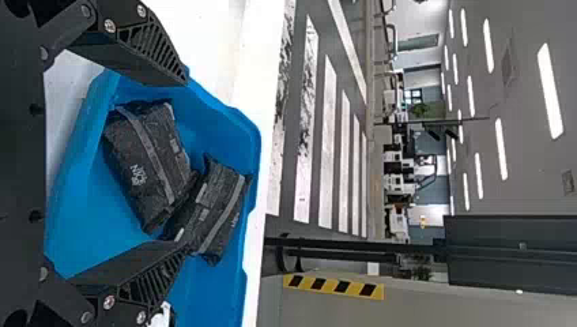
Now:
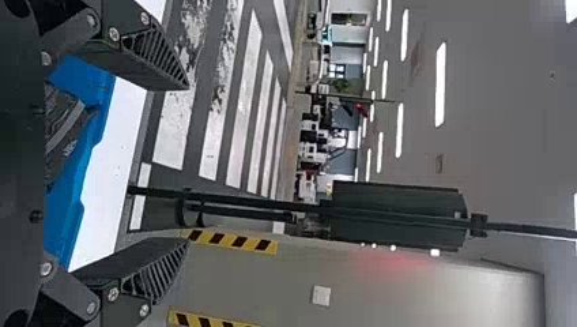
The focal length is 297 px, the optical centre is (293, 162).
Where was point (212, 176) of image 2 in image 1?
[306, 219]
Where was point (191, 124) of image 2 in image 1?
[283, 170]
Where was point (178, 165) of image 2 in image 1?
[275, 211]
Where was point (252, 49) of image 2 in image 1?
[329, 91]
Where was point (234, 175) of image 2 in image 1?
[325, 215]
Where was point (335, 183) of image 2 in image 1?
[445, 218]
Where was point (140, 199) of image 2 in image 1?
hidden
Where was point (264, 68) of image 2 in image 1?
[342, 107]
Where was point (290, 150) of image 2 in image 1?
[375, 184]
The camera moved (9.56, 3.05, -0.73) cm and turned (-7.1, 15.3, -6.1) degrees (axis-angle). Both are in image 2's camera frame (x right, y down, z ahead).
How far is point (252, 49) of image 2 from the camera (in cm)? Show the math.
Same point in image 1: (329, 91)
Lens distortion: small
Without the rotation = (329, 91) rotated by (7.1, -15.3, 6.1) degrees = (259, 51)
Shift in x = 259 − 252 = 7 px, too small to triangulate
Depth by eye ≈ 382.1 cm
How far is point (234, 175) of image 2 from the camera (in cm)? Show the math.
Same point in image 1: (325, 215)
Lens distortion: small
Without the rotation = (325, 215) rotated by (7.1, -15.3, 6.1) degrees = (241, 177)
Shift in x = 241 − 234 = 7 px, too small to triangulate
Depth by eye ≈ 361.7 cm
